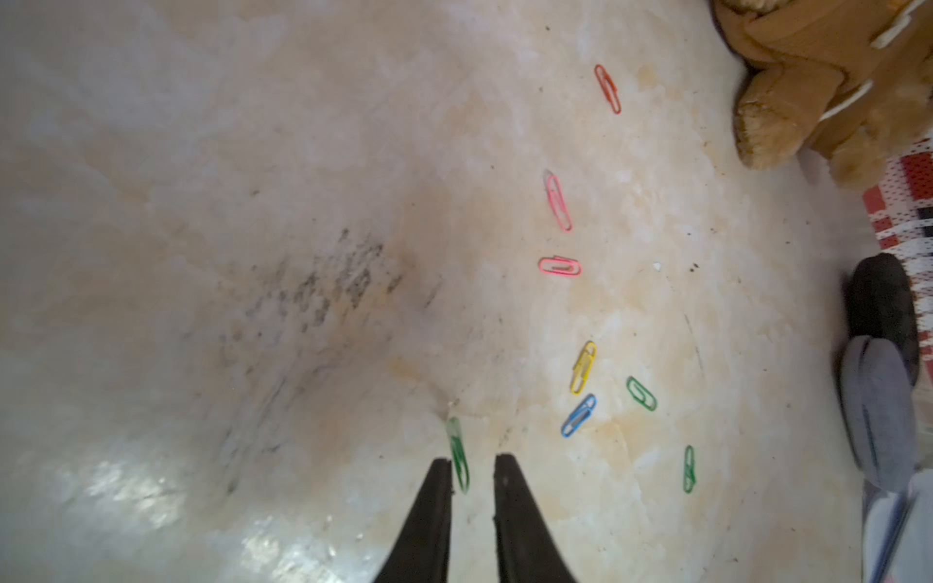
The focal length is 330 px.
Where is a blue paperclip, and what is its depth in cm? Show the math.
Pixel: (581, 414)
Endpoints: (562, 435), (595, 397)
Apparent size = √((595 − 562)² + (435 − 397)²) = 50 px
Real size ≈ 2.7 cm
Depth = focal length × real size ÷ apparent size = 330 × 2.7 ÷ 50 = 17.8 cm
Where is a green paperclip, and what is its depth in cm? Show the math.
Pixel: (455, 434)
Endpoints: (451, 418), (466, 492)
Apparent size = √((466 − 451)² + (492 − 418)²) = 76 px
Real size ≈ 3.2 cm
Depth = focal length × real size ÷ apparent size = 330 × 3.2 ÷ 76 = 13.9 cm
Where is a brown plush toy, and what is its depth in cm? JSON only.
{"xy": [837, 94], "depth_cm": 23.4}
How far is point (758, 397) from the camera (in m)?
0.257
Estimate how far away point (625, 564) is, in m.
0.185
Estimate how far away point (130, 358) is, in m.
0.097
